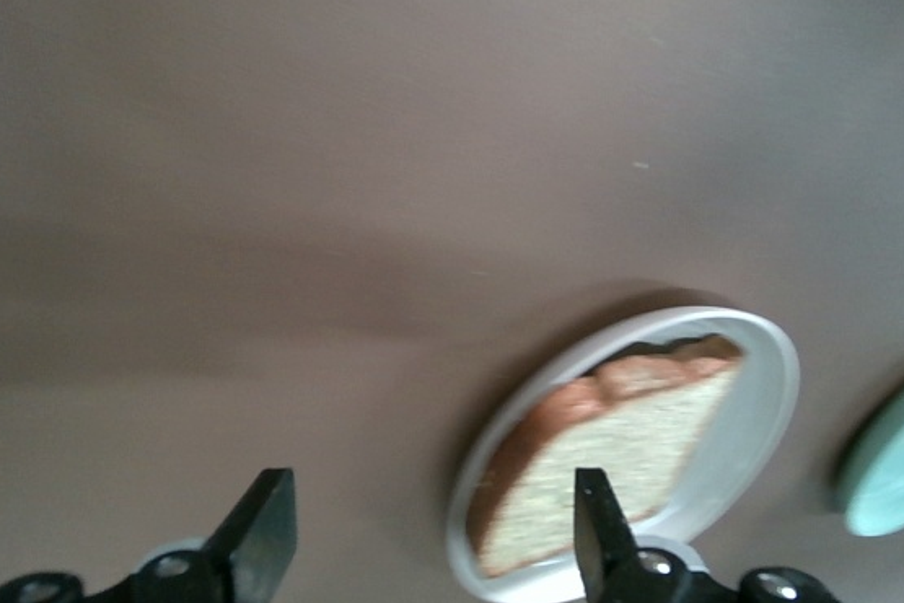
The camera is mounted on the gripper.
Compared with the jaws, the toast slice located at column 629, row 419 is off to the right.
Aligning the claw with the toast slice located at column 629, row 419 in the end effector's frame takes 3 inches right and 1 inch down.
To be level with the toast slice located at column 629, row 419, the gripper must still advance 5 inches.
